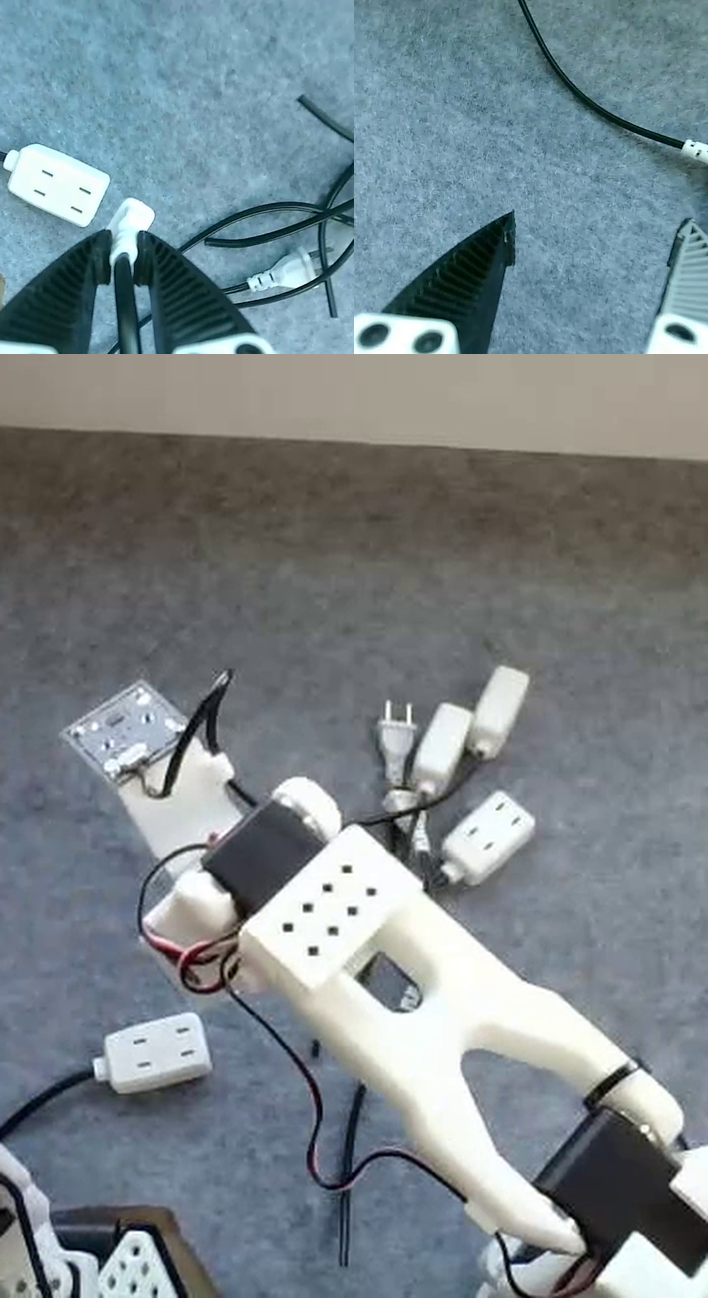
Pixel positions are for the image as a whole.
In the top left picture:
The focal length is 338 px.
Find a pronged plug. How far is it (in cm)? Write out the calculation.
Position in the image: (289, 266)
Edge pixels: (261, 290), (319, 255)
Apparent size = √((319 − 261)² + (290 − 255)²) = 68 px
True size ≈ 4.0 cm
Depth = focal length × true size ÷ apparent size = 338 × 4.0 ÷ 68 = 19.9 cm
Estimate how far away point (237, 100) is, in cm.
18.3
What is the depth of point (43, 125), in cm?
19.1
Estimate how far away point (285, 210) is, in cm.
19.7
